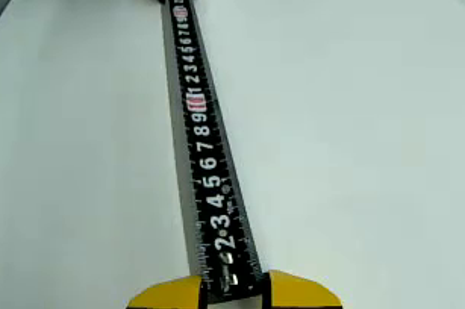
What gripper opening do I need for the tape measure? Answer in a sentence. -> I'd estimate 2.7 cm.
